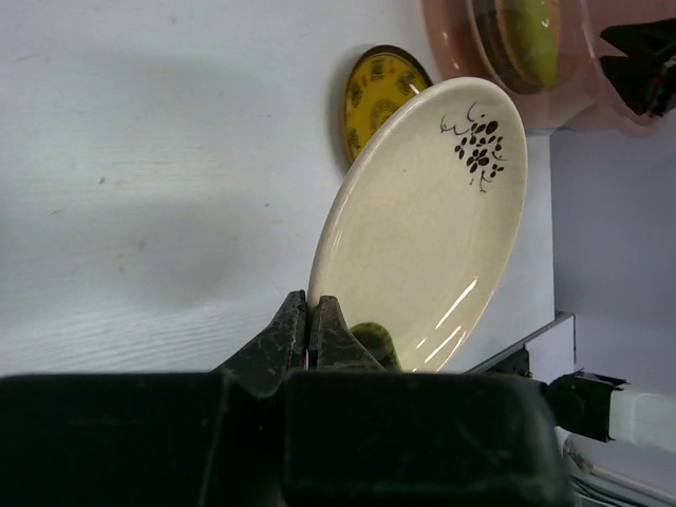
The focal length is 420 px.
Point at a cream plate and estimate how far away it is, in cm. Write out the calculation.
Location: (418, 235)
Opposite edges: (378, 323), (489, 82)
Size in pixels = √((489 − 378)² + (323 − 82)²) = 265 px
Real size ≈ 10.9 cm
Distance = focal length × real size ÷ size in pixels = 420 × 10.9 ÷ 265 = 17.3 cm
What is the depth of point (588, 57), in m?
0.341
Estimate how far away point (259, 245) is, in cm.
31.9
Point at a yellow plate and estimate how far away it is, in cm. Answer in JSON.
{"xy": [386, 78], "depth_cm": 40.0}
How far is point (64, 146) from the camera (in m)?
0.233
